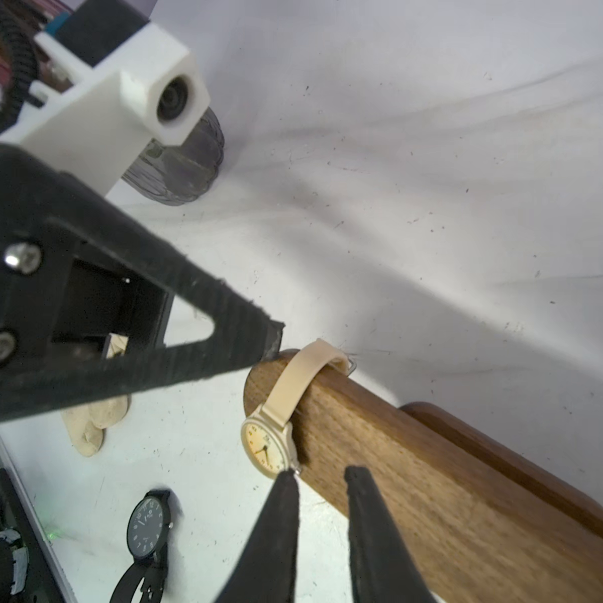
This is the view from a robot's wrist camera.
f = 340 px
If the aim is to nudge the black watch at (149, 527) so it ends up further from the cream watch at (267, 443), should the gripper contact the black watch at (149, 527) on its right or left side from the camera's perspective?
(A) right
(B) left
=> A
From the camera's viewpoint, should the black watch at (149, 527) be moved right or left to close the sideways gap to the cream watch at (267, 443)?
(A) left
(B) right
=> B
